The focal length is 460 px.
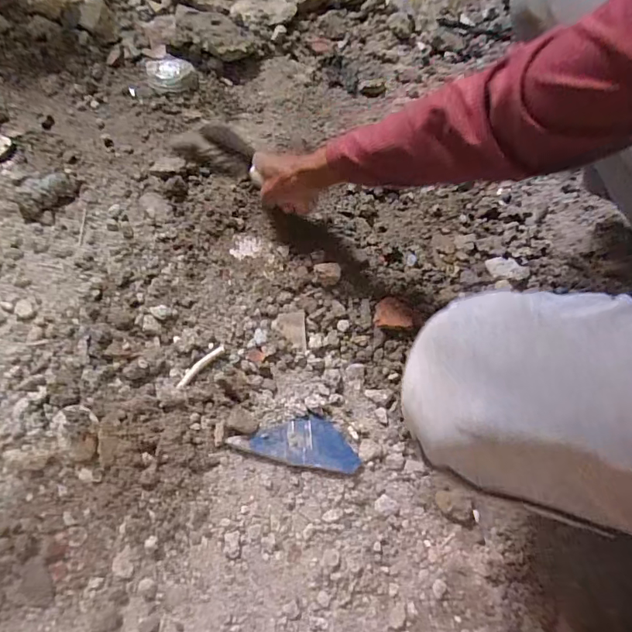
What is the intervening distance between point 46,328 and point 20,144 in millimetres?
399

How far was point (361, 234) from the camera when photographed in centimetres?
71.8

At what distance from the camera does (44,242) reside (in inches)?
27.20

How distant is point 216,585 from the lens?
45.9cm

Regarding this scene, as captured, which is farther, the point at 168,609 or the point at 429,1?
the point at 429,1

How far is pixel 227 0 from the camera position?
1049 millimetres

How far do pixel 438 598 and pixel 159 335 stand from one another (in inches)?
17.16

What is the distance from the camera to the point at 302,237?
69.0 cm

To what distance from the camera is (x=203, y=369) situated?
1.895ft

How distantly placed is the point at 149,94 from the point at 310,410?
0.69 metres

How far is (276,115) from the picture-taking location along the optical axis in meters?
0.87

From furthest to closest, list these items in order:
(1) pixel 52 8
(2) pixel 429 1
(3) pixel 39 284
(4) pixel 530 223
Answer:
(2) pixel 429 1 → (1) pixel 52 8 → (4) pixel 530 223 → (3) pixel 39 284

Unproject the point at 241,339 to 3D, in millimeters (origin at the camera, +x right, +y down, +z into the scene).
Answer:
(-98, 31, 607)

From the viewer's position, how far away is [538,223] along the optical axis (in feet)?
2.46

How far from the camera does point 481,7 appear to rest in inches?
43.07

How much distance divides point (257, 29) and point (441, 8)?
0.49 meters

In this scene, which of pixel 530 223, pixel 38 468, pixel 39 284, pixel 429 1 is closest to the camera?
pixel 38 468

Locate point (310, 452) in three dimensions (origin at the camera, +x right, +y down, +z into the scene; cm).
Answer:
(-0.6, 15.5, 52.1)

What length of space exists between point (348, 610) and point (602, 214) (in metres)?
0.73

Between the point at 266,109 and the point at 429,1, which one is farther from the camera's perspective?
the point at 429,1

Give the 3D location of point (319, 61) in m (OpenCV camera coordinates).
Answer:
(0.008, -0.543, 0.976)

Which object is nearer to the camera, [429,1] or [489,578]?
[489,578]

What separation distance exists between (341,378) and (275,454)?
5.15 inches
